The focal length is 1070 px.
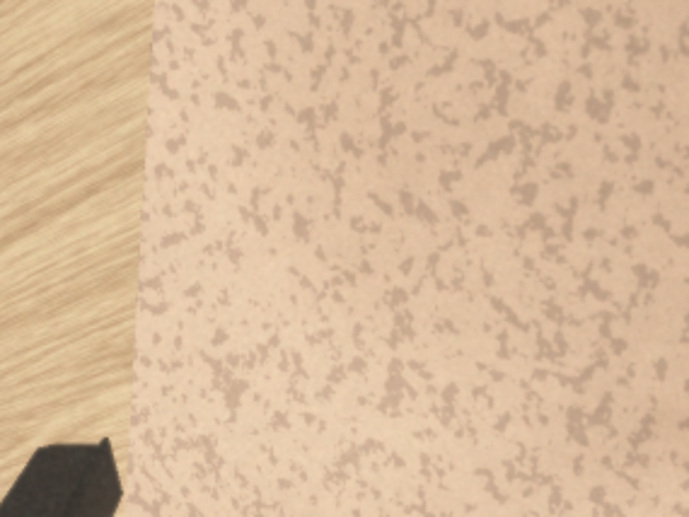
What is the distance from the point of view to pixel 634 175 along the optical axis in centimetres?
12.7

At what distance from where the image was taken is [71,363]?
308mm

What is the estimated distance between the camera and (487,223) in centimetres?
14.0

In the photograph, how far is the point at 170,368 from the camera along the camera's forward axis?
0.177m

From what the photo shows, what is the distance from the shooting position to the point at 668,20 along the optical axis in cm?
12.0

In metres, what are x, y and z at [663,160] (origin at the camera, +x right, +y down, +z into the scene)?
(0.038, -0.012, 0.125)

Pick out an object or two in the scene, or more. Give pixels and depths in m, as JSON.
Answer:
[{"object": "box", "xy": [687, 242], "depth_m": 0.126}]

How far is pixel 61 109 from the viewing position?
286 mm

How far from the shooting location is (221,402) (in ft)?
0.567

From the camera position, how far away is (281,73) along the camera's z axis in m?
0.151

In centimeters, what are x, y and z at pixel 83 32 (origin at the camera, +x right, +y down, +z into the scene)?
(-6.4, -5.6, 27.5)
